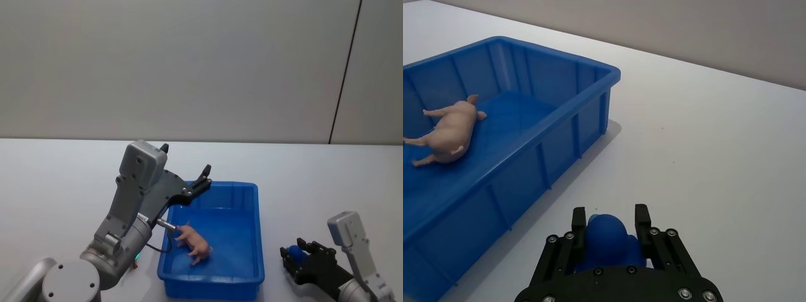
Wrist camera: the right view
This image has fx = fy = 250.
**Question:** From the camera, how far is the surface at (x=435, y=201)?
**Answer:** The camera is 0.126 m from the surface at (x=435, y=201).

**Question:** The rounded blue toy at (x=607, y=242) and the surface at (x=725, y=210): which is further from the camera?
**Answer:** I think the surface at (x=725, y=210).

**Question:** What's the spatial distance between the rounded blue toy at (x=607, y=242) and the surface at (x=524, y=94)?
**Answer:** Roughly 0.249 m.

